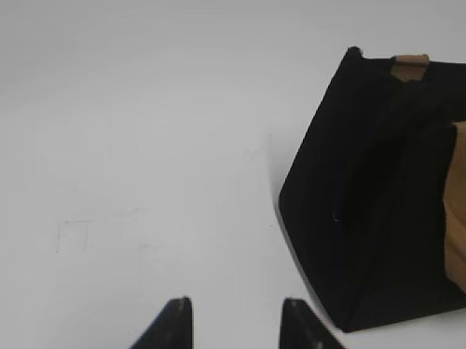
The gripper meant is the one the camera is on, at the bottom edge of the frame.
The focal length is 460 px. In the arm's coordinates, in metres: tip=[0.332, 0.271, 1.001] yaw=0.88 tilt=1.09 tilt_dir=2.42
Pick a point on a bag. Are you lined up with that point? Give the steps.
Bag: pixel (377, 204)
Spot straight below the gripper: below the image
Offset right in the image ≈ 0.103 m
Offset up in the image ≈ 0.154 m
Image right, in the arm's axes = (cos(yaw), sin(yaw)) = (cos(0.88), sin(0.88)) = (0.637, 0.771)
Image up, in the arm's axes = (-sin(yaw), cos(yaw)) = (-0.771, 0.637)
Move = offset right × image right + offset up × image up = 0.103 × (0.637, 0.771) + 0.154 × (-0.771, 0.637) = (-0.053, 0.178) m
New position = tip + move = (0.332, 0.271) + (-0.053, 0.178) = (0.279, 0.449) m
Length of the move = √((-0.053)² + 0.178²) = 0.186 m
Lined up (within 0.02 m)? 0.186 ≥ 0.02, so no
